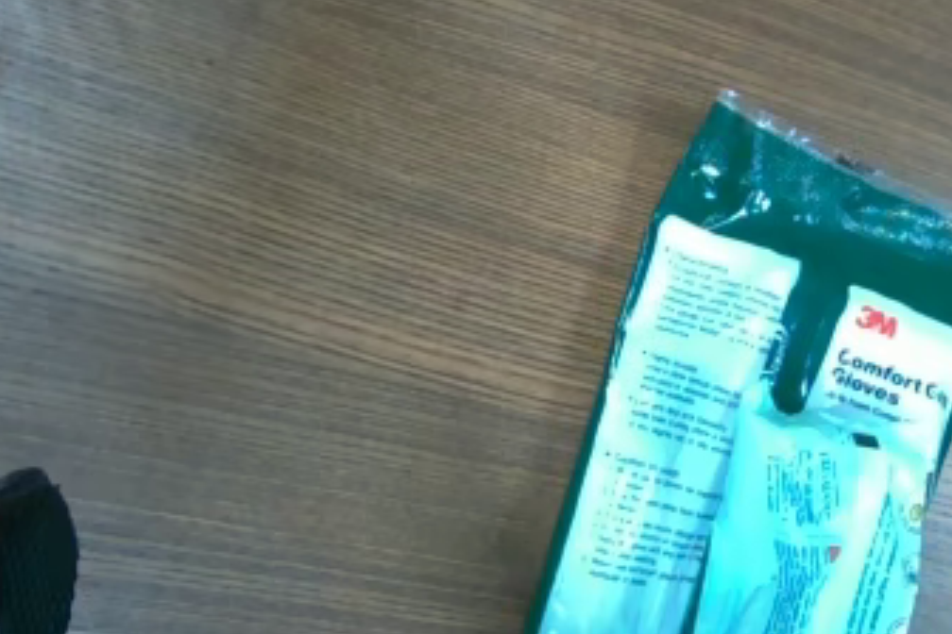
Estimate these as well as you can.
Say whether the arm needs to shift left or right to align with the package at (808, 590). right
How much does the wrist need to advance for the fingertips to be even with the package at (808, 590) (cm)? Round it. Digits only. 12
Tell me whether the package at (808, 590) is above or below the gripper axis in the wrist view, and how far. (Unit: cm) Round it. Digits only. Count up as positive. -15
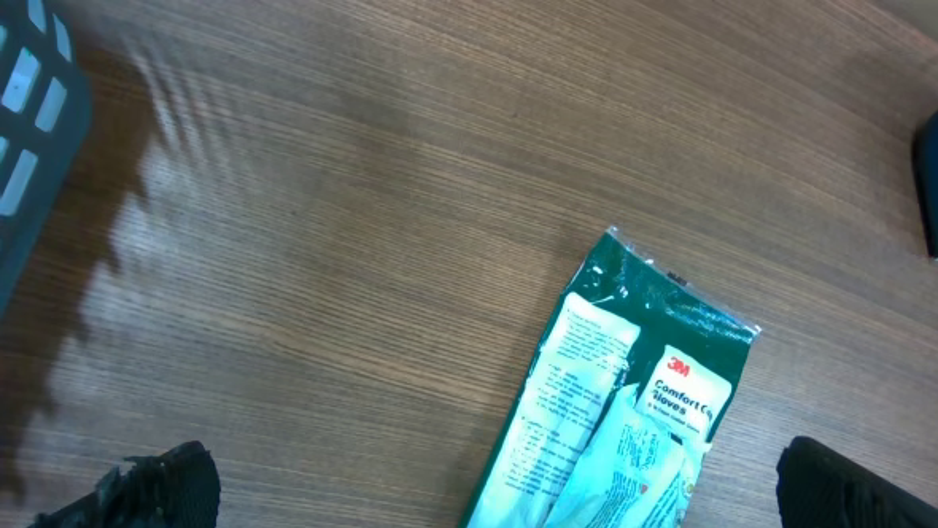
Say whether the arm needs to shift left or right to align with the package at (630, 384). right
How much does the wrist need to advance for the fingertips to be even with the package at (630, 384) (cm)? Round it. Digits only. 18
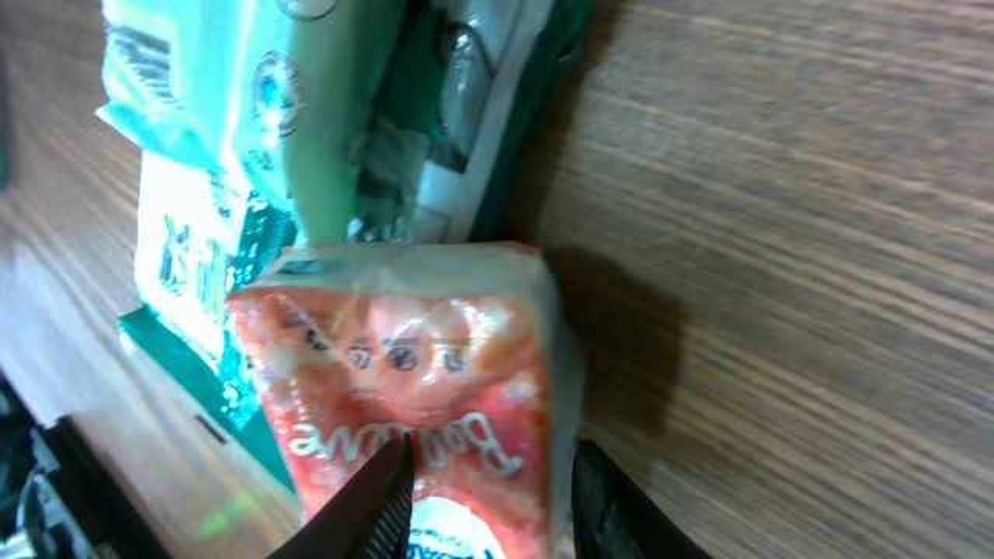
Say whether the arm needs to shift left or right to align with the package at (406, 339). left
